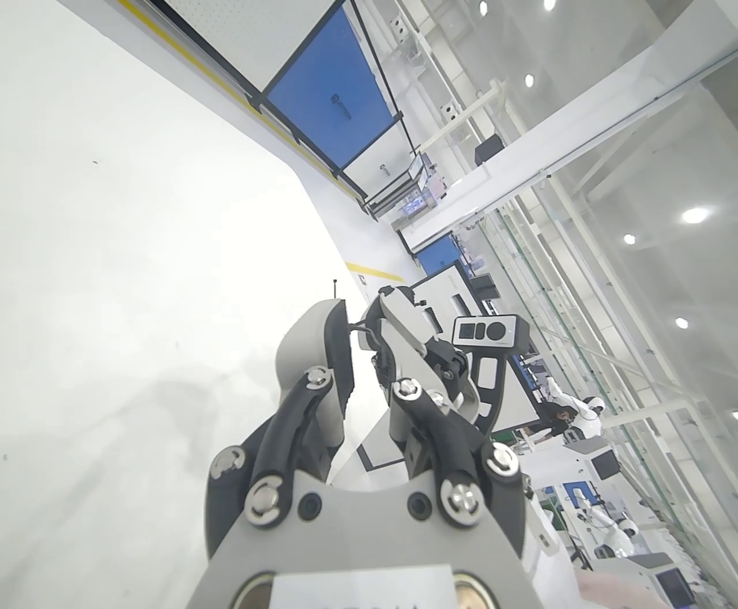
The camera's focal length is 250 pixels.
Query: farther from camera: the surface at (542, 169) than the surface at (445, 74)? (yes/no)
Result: no
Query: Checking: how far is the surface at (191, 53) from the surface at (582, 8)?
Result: 11.2ft
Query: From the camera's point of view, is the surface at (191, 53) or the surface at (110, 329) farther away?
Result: the surface at (191, 53)
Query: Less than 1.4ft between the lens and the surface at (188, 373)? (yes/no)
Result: yes
